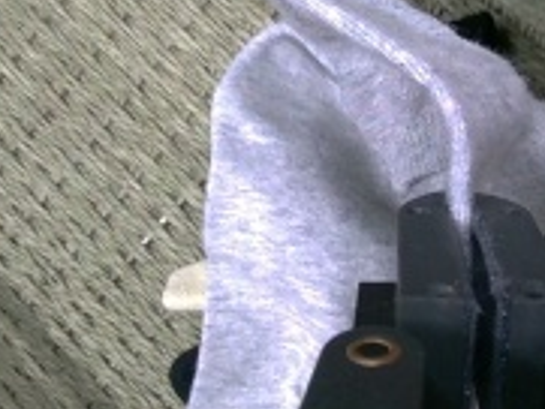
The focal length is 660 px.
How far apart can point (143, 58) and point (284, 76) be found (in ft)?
0.372

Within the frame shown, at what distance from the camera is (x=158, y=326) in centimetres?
26.4

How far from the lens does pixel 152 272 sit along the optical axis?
0.267 meters

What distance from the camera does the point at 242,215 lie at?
174 millimetres

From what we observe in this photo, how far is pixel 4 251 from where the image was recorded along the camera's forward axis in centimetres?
29.0

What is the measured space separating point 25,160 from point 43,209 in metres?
0.022

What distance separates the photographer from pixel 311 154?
0.174 metres

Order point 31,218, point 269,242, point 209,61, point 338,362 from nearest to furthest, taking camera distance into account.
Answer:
point 338,362 → point 269,242 → point 209,61 → point 31,218

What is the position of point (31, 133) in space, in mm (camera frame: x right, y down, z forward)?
(-96, -29, 292)

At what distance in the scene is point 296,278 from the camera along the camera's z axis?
0.173m

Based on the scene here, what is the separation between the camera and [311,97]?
0.179 metres

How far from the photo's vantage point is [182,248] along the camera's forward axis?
0.264 m

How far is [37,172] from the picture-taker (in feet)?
0.948

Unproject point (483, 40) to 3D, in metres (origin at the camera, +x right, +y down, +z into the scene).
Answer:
(0.072, -0.056, 0.215)

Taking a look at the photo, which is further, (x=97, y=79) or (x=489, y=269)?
(x=97, y=79)

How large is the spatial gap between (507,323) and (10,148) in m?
0.260

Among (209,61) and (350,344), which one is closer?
(350,344)

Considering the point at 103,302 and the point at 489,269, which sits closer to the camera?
the point at 489,269

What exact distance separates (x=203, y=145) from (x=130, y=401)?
0.102 meters

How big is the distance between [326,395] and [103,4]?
0.254m

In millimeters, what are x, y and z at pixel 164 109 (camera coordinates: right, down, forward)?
(-41, -38, 272)

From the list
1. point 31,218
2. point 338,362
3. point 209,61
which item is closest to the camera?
point 338,362

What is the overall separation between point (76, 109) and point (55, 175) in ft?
0.092
